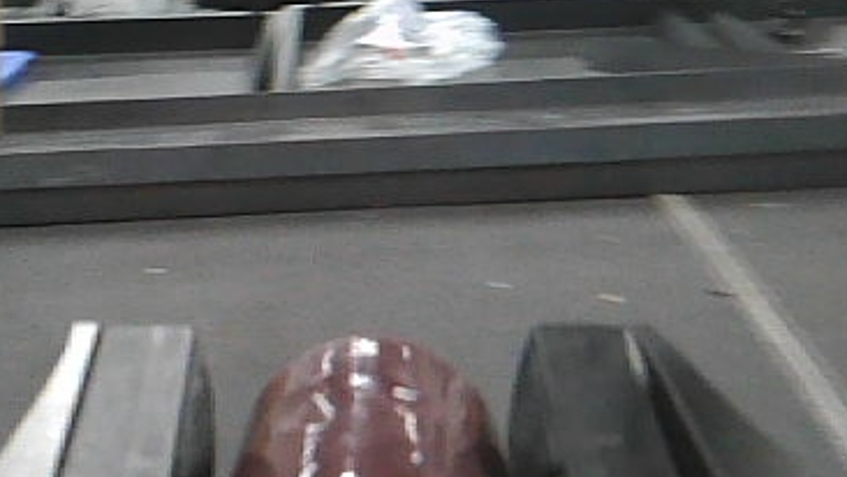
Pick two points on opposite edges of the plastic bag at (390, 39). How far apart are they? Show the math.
True size ≈ 26.8 cm
Edges: (323, 43), (499, 35)
Apparent size = √((499 − 323)² + (43 − 35)²) = 176 px
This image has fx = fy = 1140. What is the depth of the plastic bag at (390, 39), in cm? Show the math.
Depth = focal length × true size / apparent size = 1140 × 26.8 / 176 = 173.6 cm
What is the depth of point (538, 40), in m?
1.907
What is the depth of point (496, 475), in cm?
10.0
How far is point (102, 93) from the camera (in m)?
1.694
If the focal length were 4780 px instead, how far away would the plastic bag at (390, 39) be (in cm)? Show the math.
Depth = focal length × true size / apparent size = 4780 × 26.8 / 176 = 727.9 cm
